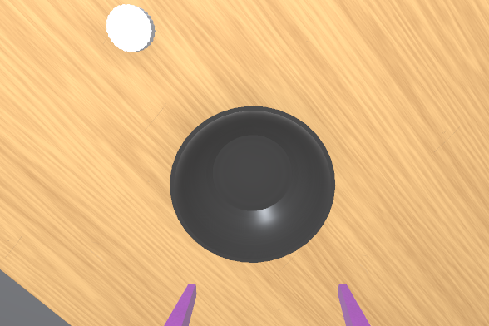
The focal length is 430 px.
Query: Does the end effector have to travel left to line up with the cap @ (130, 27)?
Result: Yes
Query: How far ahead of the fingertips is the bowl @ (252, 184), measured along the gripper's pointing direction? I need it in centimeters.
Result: About 15.8 cm
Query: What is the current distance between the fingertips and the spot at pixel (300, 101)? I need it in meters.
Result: About 0.176 m
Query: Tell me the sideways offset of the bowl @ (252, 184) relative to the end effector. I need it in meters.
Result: 0.012 m to the left
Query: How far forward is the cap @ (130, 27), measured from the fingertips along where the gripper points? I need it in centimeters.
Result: About 14.4 cm
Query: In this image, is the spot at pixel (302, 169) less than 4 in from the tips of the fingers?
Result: No
